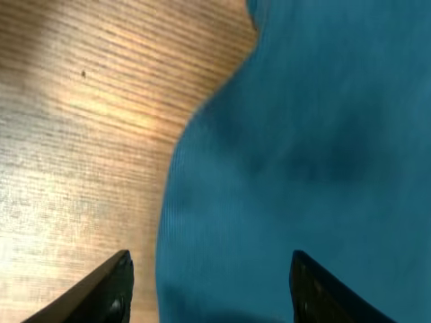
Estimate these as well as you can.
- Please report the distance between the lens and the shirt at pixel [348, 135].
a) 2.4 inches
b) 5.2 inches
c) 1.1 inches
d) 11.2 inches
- b
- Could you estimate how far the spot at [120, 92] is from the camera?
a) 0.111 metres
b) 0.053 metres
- a
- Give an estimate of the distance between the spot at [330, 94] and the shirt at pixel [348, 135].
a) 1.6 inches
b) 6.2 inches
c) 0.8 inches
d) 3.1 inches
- c
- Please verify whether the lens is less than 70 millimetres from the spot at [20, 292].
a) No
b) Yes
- a
